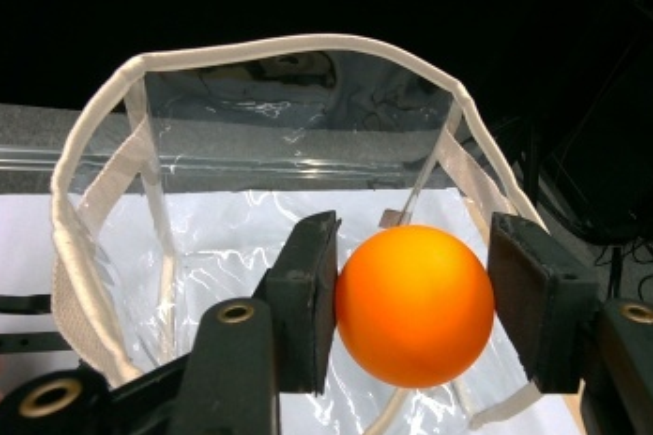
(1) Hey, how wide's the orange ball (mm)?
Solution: 35
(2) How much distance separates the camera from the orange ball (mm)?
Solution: 86
